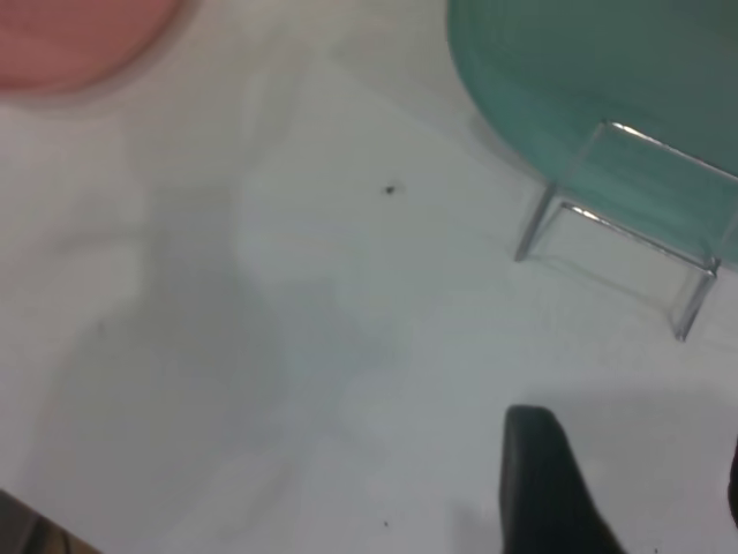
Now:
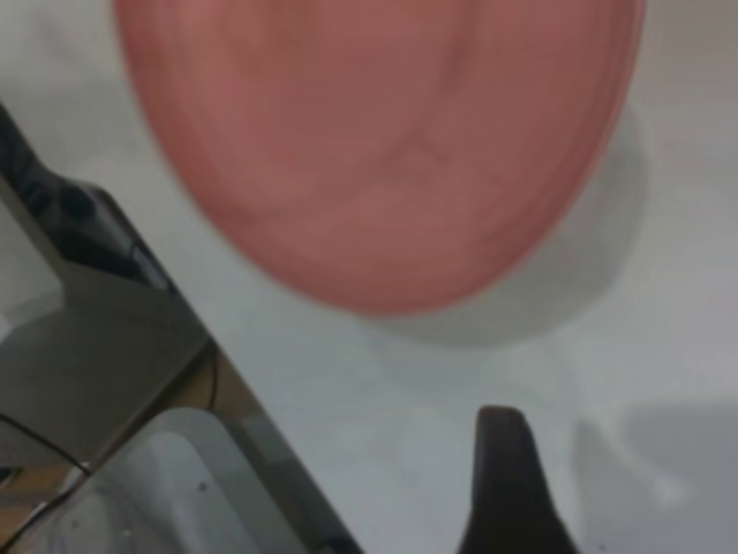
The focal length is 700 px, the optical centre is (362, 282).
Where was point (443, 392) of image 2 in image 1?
[223, 456]
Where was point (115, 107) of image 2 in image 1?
out of view
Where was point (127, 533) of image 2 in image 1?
out of view
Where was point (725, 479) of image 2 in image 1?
[447, 435]
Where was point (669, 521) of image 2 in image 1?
[420, 484]
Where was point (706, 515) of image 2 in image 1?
[443, 468]
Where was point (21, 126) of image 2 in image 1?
out of view
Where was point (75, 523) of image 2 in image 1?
out of view
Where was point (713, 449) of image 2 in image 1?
[431, 416]
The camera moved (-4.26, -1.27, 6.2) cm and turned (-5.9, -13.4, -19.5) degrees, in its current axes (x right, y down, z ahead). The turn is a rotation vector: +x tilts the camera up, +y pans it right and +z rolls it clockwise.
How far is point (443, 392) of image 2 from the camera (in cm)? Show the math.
In image 1: (223, 456)
Lens distortion: small
Corrected for the turn = (223, 456) rotated by (5.9, 13.4, 19.5) degrees = (351, 352)
Shift in x = 351 - 443 = -92 px
Pixels from centre = 351 - 362 = -11 px
Depth = (focal length * move right - pixels from centre * move ahead) / shift = (700 * (-4.26) - (-11) * 6.2) / (-92) = (-2982 - (-68.2)) / (-92) = -2913.8 / (-92) = 31.7 cm
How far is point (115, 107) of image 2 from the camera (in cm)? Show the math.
In image 1: out of view, so can't triangulate
Estimated depth: about 43.1 cm
